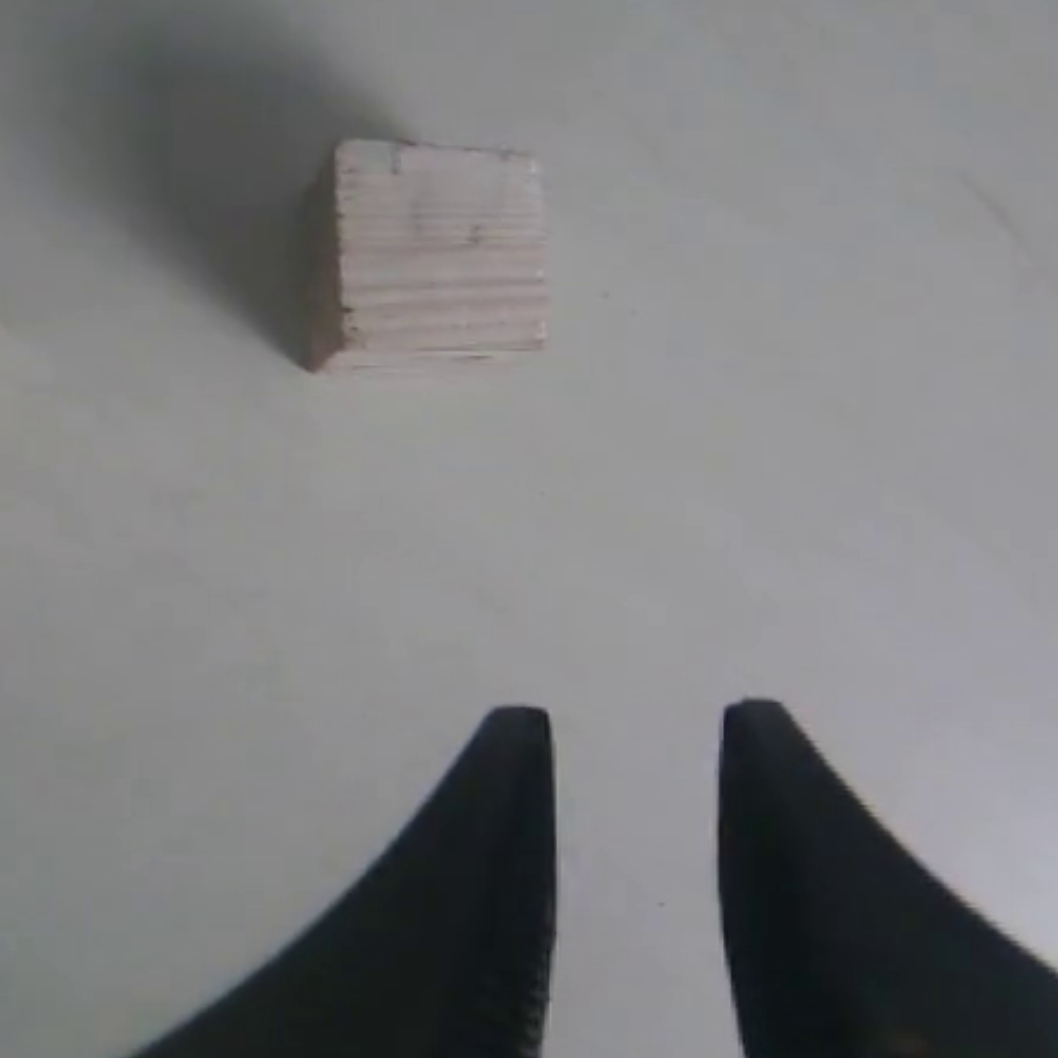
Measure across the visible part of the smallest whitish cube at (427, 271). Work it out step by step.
Actual size ≈ 5.1 cm
Edge pixels: (427, 146), (427, 361)
Size in the image = 361 − 146 = 215 px
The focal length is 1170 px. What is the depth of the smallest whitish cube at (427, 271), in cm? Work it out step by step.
Distance = focal length × actual size ÷ size in the image = 1170 × 5.1 ÷ 215 = 27.8 cm
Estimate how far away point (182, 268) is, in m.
0.308
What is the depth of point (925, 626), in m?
0.391
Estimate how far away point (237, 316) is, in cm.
31.2
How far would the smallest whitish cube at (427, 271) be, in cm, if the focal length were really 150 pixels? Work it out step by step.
Distance = focal length × actual size ÷ size in the image = 150 × 5.1 ÷ 215 = 3.6 cm
